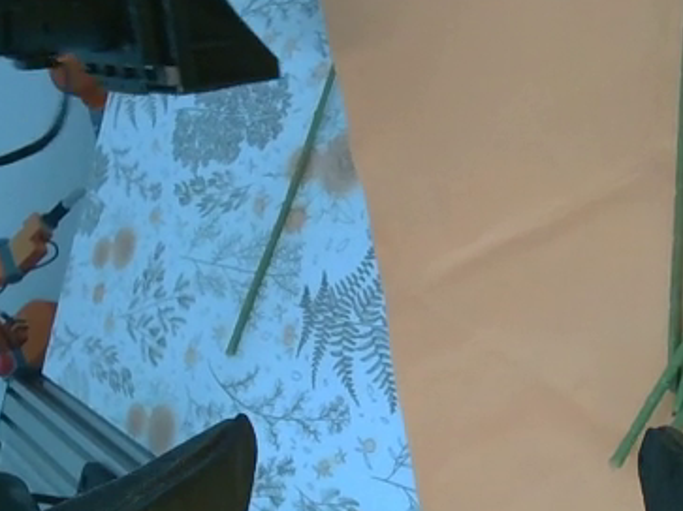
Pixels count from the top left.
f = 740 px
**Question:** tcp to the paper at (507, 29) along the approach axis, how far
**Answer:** Approximately 32.3 centimetres.

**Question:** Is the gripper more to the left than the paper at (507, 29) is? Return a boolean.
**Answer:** True

